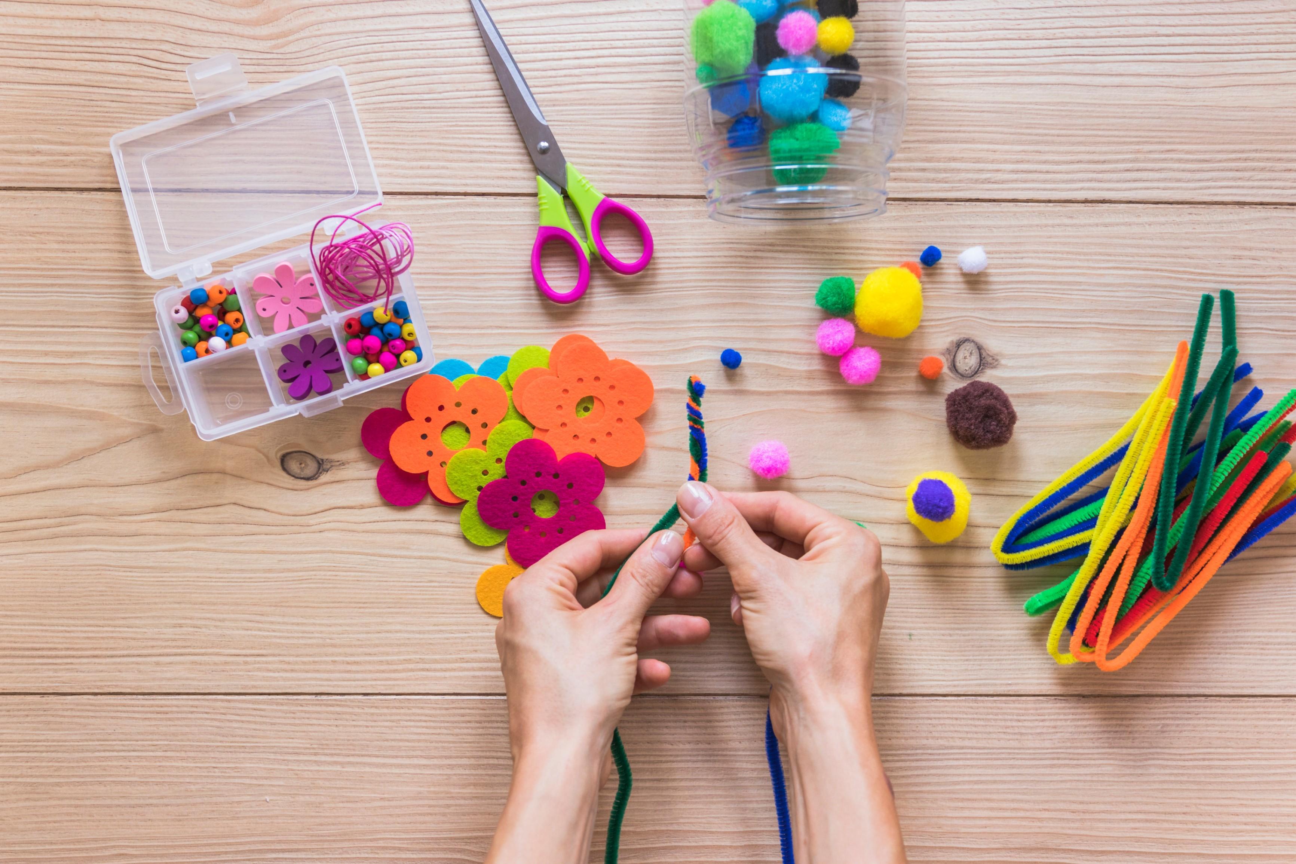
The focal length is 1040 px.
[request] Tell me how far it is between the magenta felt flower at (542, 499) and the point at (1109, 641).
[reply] Approx. 26.8 centimetres.
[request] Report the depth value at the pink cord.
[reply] Approx. 47.1 centimetres.
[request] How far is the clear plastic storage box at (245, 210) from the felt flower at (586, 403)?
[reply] Approx. 18.1 centimetres.
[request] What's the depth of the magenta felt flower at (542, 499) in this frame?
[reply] Approx. 48.2 centimetres.
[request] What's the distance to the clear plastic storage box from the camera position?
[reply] Approx. 48.0 centimetres.
